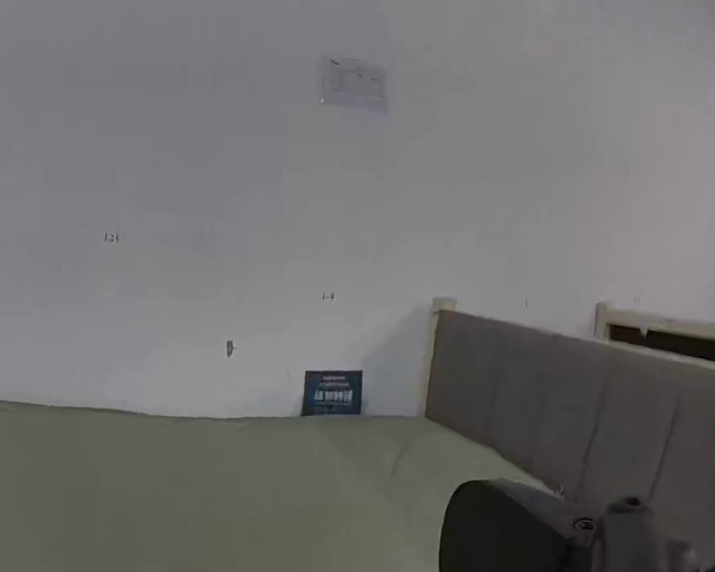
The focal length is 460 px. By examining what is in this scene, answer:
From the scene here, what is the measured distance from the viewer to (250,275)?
47.52 inches

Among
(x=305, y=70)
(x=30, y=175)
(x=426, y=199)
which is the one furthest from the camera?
(x=426, y=199)

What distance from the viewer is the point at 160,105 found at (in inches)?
42.76

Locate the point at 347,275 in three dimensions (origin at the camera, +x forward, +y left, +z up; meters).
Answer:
(1.313, 0.028, 0.030)

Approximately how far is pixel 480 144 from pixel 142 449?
4.360ft

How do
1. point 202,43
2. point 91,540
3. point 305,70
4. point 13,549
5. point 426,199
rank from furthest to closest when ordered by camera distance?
point 426,199 → point 305,70 → point 202,43 → point 91,540 → point 13,549

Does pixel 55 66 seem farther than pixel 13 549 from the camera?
Yes

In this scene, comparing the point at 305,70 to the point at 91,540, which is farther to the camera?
the point at 305,70

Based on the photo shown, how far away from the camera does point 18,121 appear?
934mm

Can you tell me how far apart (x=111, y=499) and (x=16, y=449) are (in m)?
0.275

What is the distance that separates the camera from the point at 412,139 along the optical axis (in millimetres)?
1376

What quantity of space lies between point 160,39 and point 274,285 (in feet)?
2.525

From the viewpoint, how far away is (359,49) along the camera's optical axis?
129.6 cm

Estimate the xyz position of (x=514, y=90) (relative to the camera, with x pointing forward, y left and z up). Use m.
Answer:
(1.528, -0.601, 0.661)

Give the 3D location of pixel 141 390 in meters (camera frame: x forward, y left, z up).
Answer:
(1.107, 0.561, -0.290)

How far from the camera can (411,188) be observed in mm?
1379

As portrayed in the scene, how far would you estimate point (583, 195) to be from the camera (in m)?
1.673

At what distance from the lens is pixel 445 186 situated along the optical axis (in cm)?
142.6

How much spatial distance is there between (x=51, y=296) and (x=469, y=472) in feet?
3.578

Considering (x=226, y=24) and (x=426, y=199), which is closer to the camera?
(x=226, y=24)

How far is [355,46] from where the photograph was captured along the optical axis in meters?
1.290

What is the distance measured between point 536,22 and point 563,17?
18.7cm

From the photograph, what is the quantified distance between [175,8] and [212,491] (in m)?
1.248
